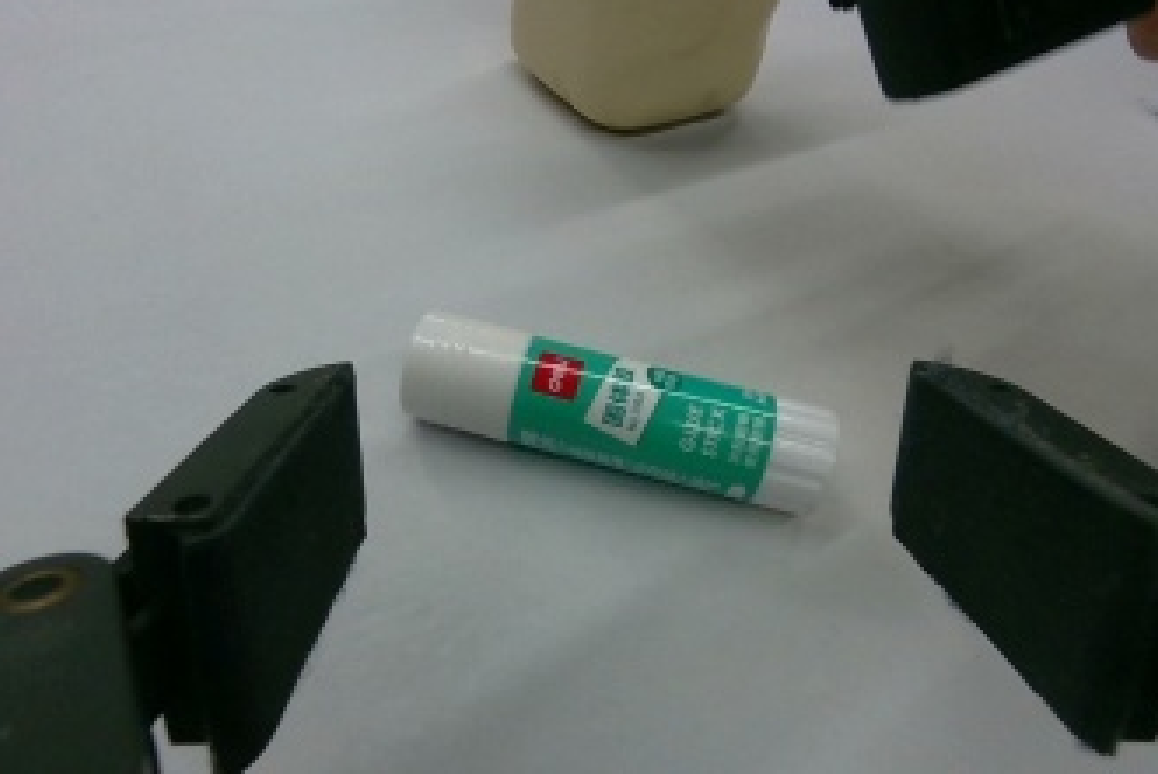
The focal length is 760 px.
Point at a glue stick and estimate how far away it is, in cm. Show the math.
Position in the image: (537, 394)
Edge pixels: (406, 359), (830, 467)
Size in pixels = √((830 − 406)² + (467 − 359)²) = 438 px
True size ≈ 9.6 cm
Distance from the camera = focal length × true size / size in pixels = 760 × 9.6 / 438 = 16.7 cm
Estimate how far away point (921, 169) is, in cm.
30.5
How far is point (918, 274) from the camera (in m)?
0.25
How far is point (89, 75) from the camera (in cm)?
28.0
